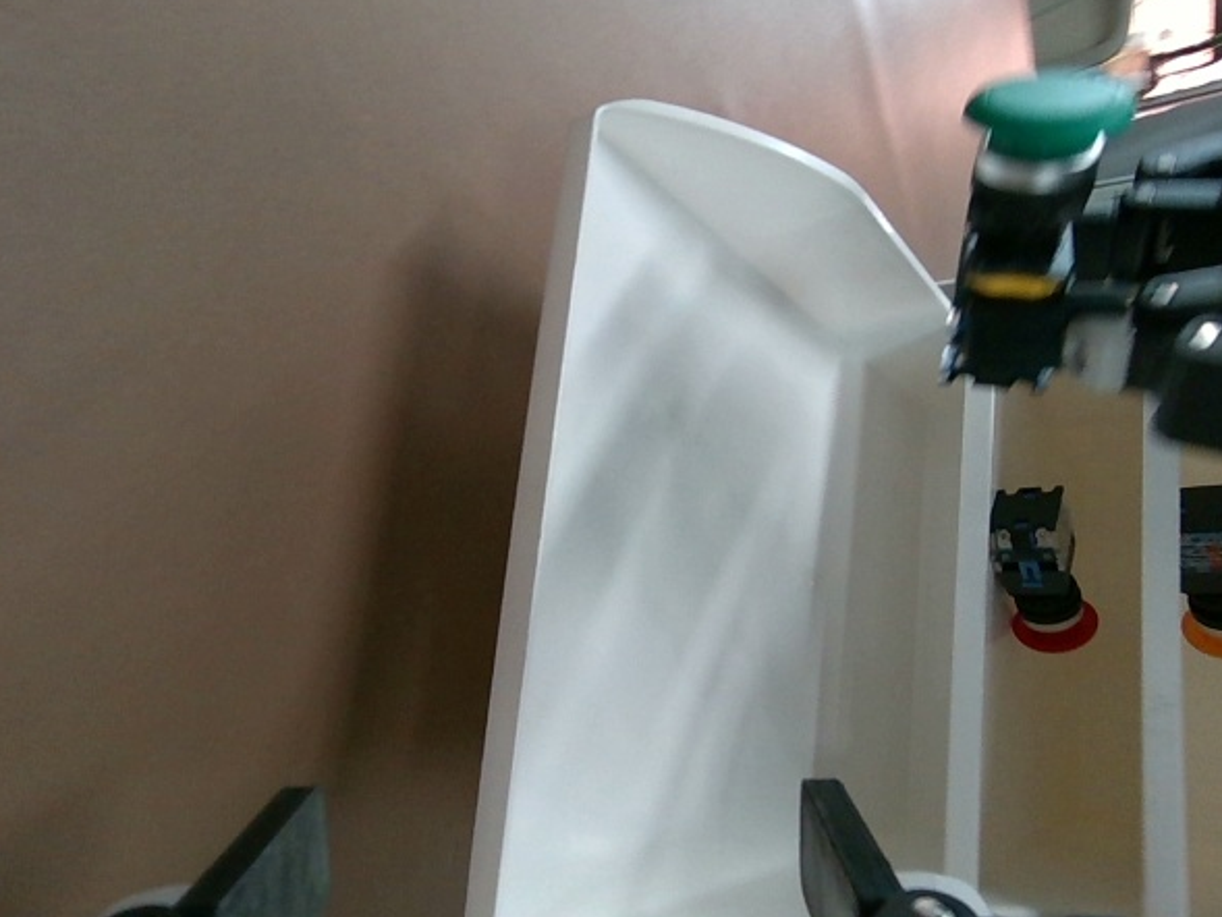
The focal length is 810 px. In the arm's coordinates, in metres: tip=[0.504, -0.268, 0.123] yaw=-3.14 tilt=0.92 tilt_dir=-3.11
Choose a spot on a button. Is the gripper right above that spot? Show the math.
Button: at (1038, 135)
Spot straight below the gripper: (257, 693)
Error right in the image ≈ 0.111 m
Error up in the image ≈ 0.149 m
Image right, in the arm's axes = (cos(yaw), sin(yaw)) = (cos(-3.14), sin(-3.14)) = (-1.000, -0.002)
Image up, in the arm's axes = (-sin(yaw), cos(yaw)) = (0.002, -1.000)
Move = error right × image right + error up × image up = 0.111 × (-1.000, -0.002) + 0.149 × (0.002, -1.000) = (-0.111, -0.149) m
Goal = tip + move = (0.504, -0.268) + (-0.111, -0.149) = (0.393, -0.417) m
Distance to move = √((-0.111)² + (-0.149)²) = 0.186 m
Lined up (within 0.02 m)? 0.186 ≥ 0.02, so no
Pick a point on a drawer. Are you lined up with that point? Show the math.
Drawer: at (654, 613)
Spot straight below the gripper: (257, 693)
Error right in the image ≈ 0.112 m
Error up in the image ≈ 0.013 m
Image right, in the arm's axes = (cos(yaw), sin(yaw)) = (cos(-3.14), sin(-3.14)) = (-1.000, -0.002)
Image up, in the arm's axes = (-sin(yaw), cos(yaw)) = (0.002, -1.000)
Move = error right × image right + error up × image up = 0.112 × (-1.000, -0.002) + 0.013 × (0.002, -1.000) = (-0.112, -0.013) m
Goal = tip + move = (0.504, -0.268) + (-0.112, -0.013) = (0.392, -0.281) m
Distance to move = √((-0.112)² + (-0.013)²) = 0.113 m
Lined up (within 0.02 m)? 0.113 ≥ 0.02, so no
